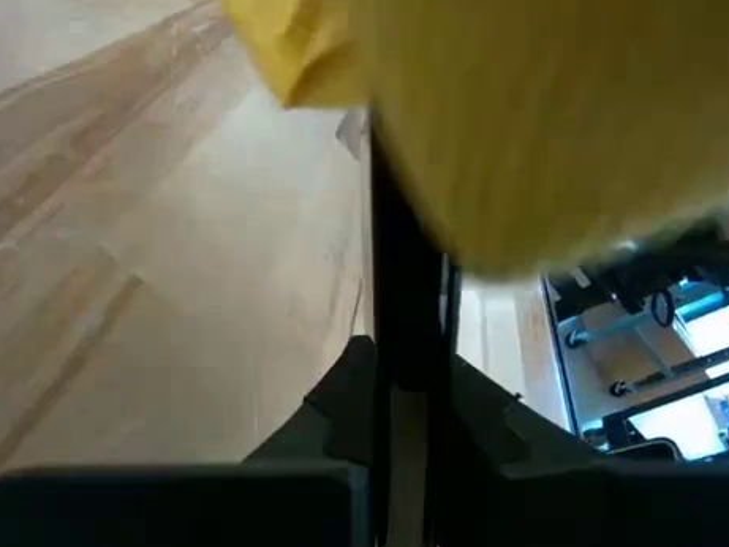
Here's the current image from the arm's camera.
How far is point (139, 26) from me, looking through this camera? About 0.201 m.
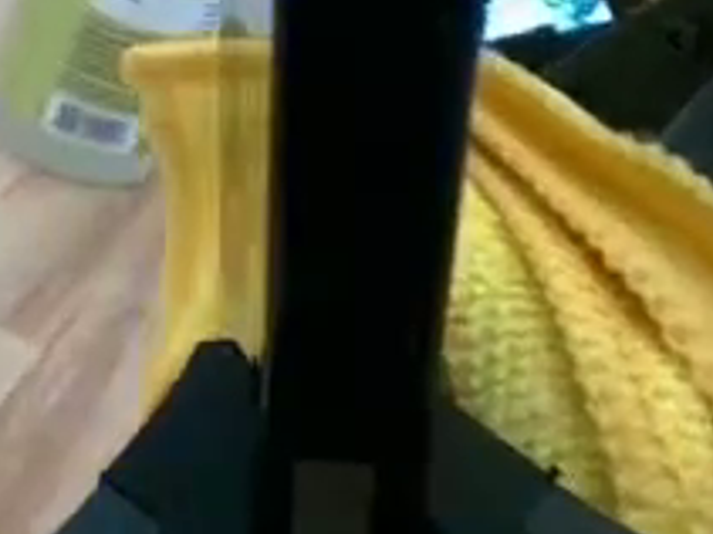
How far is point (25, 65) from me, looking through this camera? About 0.360 m.
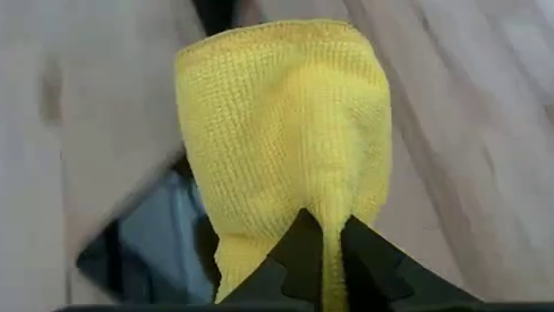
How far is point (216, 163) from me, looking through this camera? About 0.115 m.
